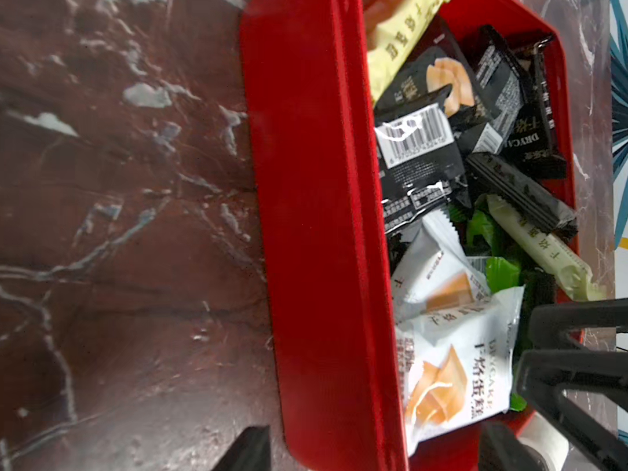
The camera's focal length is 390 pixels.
Tell me how to nudge the arm so it's aiming right at the black packet @ (423, 176).
A: right 2 centimeters and up 3 centimeters
B: right 2 centimeters and down 3 centimeters
-> A
if the hand moves 10 centimeters straight ahead, does it still fall short of the red tray @ (303, 44)
A: Yes
B: No
-> B
left or right to line up w/ the red tray @ (303, 44)?
A: right
B: left
-> B
how far do the fingers have to go forward to get to the black packet @ (423, 176)
A: 8 centimeters
B: 2 centimeters
C: 4 centimeters
D: 1 centimeter
-> A
To have my jaws aim straight at the red tray @ (303, 44), which way in my camera view: up or down?
A: up
B: down
-> A
